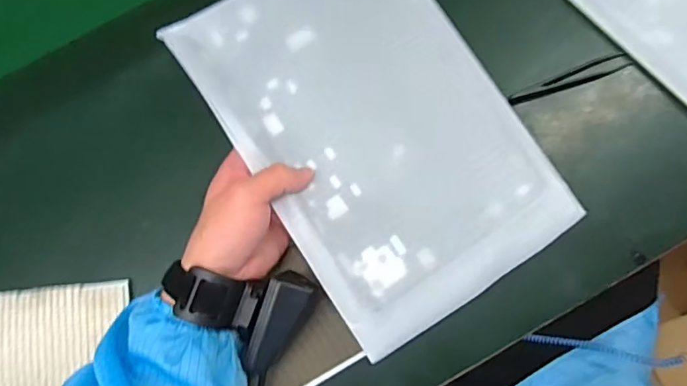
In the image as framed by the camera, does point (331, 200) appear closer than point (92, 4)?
Yes

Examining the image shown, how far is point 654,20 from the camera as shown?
0.422 meters

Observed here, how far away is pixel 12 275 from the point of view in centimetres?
44.3

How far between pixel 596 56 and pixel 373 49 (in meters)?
0.185

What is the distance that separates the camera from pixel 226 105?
392 millimetres

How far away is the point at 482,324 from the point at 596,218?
4.91 inches

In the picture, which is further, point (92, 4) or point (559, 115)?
point (92, 4)

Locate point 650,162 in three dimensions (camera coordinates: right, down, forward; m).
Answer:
(0.248, -0.025, 0.410)

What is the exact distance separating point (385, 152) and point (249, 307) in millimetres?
151

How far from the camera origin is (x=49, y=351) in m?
0.425

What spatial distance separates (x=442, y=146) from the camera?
400 millimetres

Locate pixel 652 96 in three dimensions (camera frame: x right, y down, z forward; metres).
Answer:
(0.252, -0.078, 0.414)

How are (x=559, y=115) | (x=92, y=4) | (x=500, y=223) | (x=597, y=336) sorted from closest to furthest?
1. (x=500, y=223)
2. (x=559, y=115)
3. (x=92, y=4)
4. (x=597, y=336)

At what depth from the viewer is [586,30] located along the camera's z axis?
0.427 metres

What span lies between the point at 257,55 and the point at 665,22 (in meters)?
0.332

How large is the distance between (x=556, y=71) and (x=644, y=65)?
0.071 metres

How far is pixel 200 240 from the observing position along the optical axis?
13.93 inches

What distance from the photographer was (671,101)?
1.350 ft

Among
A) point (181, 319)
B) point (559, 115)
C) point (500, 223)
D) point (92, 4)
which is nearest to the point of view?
point (181, 319)

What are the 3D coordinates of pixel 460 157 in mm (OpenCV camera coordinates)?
(90, -27, 396)

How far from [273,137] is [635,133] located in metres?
0.289

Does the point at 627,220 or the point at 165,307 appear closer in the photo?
the point at 165,307

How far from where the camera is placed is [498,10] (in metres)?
0.427
